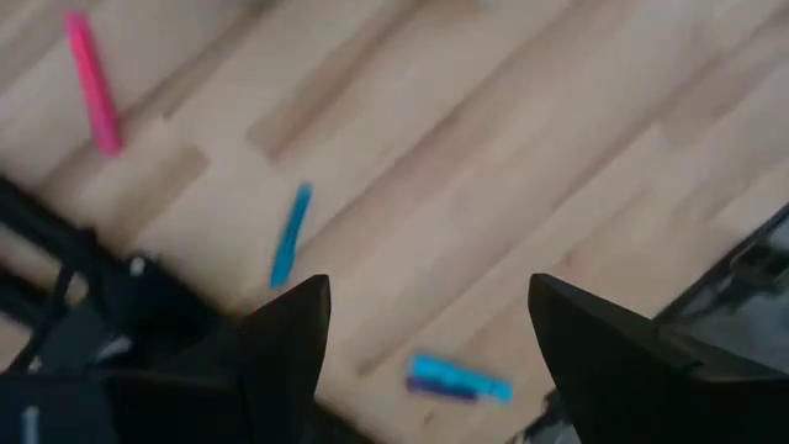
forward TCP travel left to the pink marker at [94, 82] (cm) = 18
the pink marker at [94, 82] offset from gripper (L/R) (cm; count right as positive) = -21
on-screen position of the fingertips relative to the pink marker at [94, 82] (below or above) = below
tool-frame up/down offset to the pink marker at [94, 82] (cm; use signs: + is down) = -6
